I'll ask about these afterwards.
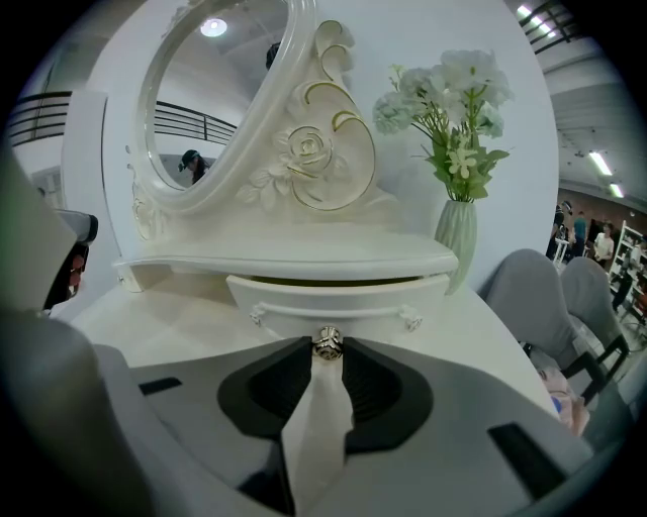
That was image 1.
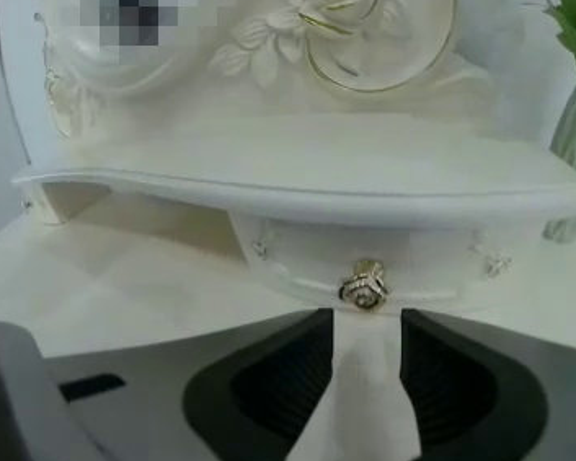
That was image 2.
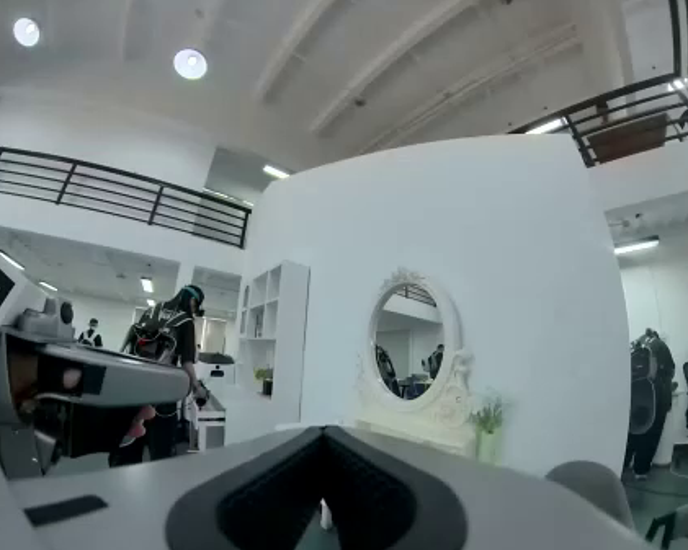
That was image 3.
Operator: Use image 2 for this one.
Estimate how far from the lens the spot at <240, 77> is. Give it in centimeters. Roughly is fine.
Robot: 20
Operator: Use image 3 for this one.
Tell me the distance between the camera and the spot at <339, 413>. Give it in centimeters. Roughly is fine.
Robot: 136
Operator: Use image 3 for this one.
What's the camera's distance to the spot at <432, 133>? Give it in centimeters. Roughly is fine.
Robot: 473
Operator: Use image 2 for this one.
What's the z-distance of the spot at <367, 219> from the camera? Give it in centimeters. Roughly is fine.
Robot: 7
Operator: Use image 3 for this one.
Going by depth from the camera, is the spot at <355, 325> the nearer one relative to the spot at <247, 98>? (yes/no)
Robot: yes
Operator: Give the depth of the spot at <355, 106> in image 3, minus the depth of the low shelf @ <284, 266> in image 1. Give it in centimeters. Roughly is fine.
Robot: 437
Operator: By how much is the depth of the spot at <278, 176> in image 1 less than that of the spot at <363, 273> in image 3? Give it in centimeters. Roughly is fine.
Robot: 133
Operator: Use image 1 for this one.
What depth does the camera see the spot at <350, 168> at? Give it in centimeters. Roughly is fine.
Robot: 17
